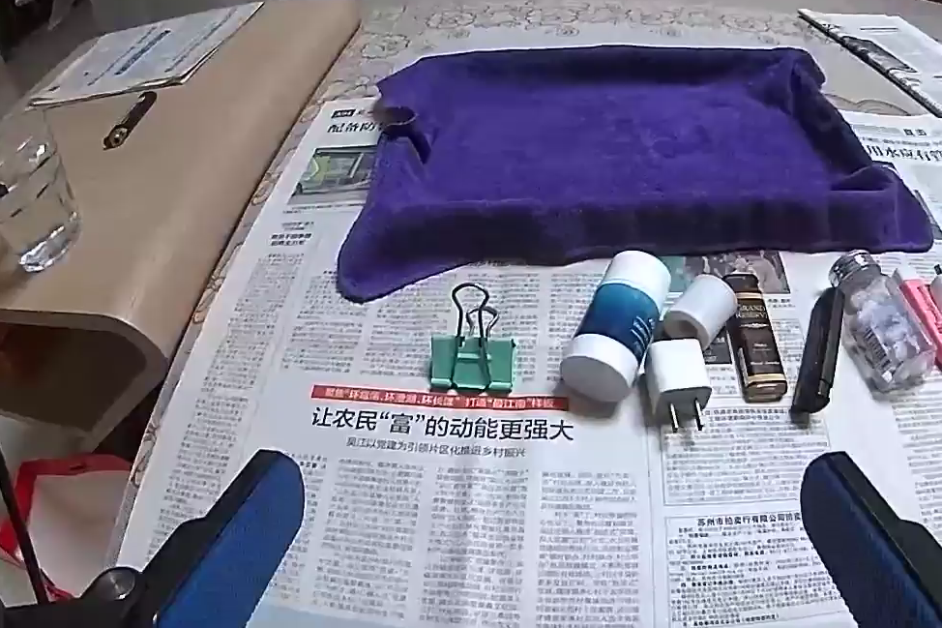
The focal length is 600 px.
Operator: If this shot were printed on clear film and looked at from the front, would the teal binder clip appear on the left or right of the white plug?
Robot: left
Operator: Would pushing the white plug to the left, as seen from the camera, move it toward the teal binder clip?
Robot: yes
